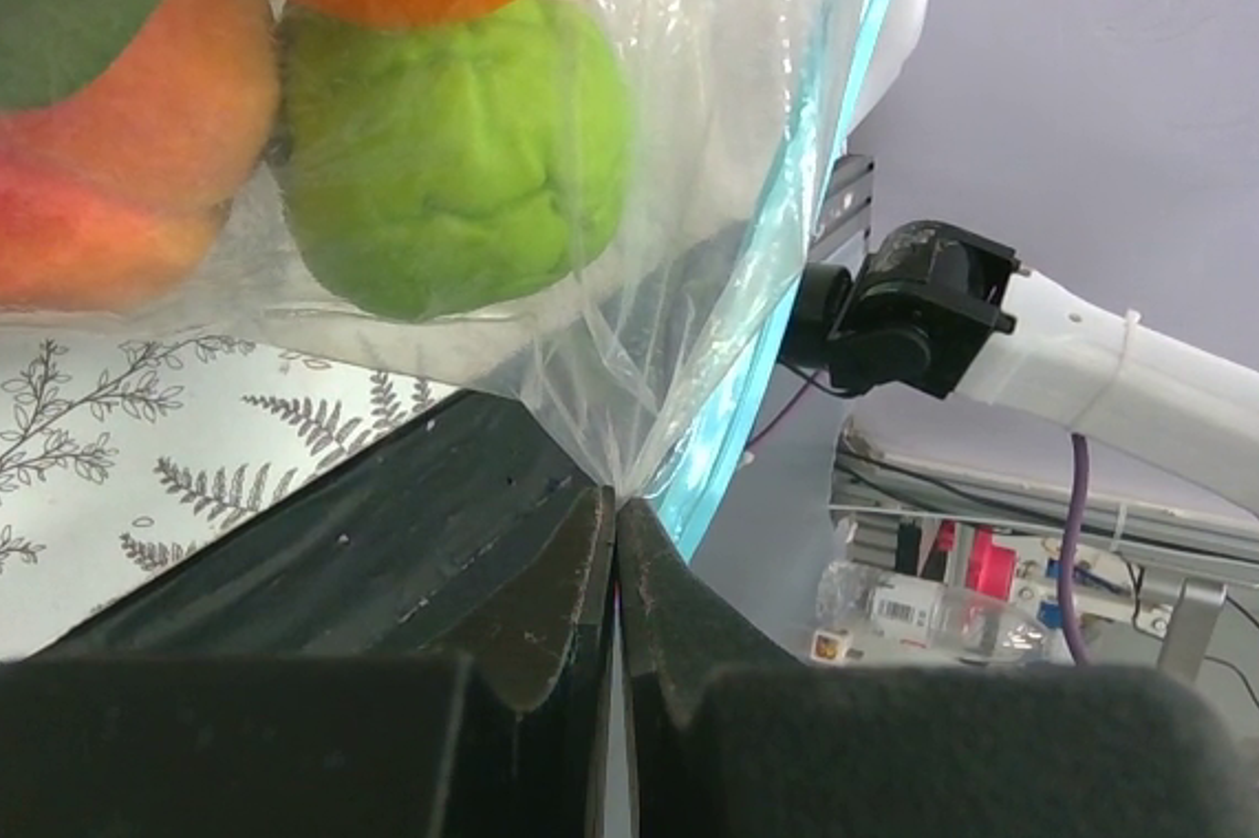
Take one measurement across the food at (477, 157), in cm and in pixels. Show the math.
True size ≈ 5.4 cm
Opposite edges: (282, 169), (630, 149)
Size in the image = √((630 − 282)² + (169 − 149)²) = 349 px
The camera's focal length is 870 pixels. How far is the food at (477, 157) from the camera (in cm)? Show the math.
Distance = focal length × true size ÷ size in the image = 870 × 5.4 ÷ 349 = 13.5 cm
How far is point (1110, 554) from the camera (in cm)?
73.4
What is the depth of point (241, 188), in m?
0.123
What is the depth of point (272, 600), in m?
0.252
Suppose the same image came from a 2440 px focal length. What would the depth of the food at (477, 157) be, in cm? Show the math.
Distance = focal length × true size ÷ size in the image = 2440 × 5.4 ÷ 349 = 37.8 cm
